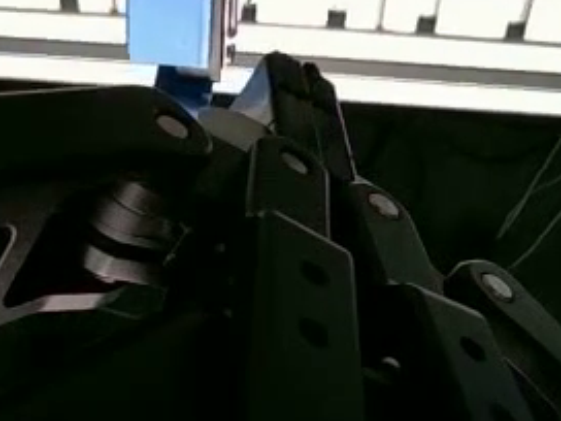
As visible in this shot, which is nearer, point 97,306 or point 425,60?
point 97,306

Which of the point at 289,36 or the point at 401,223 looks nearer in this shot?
the point at 401,223

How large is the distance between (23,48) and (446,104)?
0.20 meters

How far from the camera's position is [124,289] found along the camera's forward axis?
11.0 cm

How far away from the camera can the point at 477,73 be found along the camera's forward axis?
0.38 meters

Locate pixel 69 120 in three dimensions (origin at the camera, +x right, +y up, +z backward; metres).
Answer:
(-0.027, 0.012, -0.104)

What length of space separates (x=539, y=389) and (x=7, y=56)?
317 mm

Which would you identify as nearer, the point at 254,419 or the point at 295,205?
the point at 254,419

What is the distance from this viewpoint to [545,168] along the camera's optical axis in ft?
4.62

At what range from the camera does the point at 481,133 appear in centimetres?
136.2

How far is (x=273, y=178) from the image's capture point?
0.380 ft

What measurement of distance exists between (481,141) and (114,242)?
4.311 feet

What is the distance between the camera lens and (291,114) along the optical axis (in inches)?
5.83

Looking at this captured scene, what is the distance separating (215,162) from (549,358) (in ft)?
0.18

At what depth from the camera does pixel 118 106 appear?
4.43 inches

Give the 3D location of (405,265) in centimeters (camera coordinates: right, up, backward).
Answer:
(1.7, -0.8, -11.7)

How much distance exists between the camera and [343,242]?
0.405 ft

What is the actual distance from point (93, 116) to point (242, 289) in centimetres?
3.4

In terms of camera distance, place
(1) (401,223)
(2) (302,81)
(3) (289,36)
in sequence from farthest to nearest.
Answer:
1. (3) (289,36)
2. (2) (302,81)
3. (1) (401,223)

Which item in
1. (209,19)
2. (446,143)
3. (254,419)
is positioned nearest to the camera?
(254,419)

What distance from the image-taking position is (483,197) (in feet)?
4.72

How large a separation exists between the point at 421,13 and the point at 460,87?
0.04 m

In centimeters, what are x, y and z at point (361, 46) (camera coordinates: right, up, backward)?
(3.7, 7.4, -36.9)
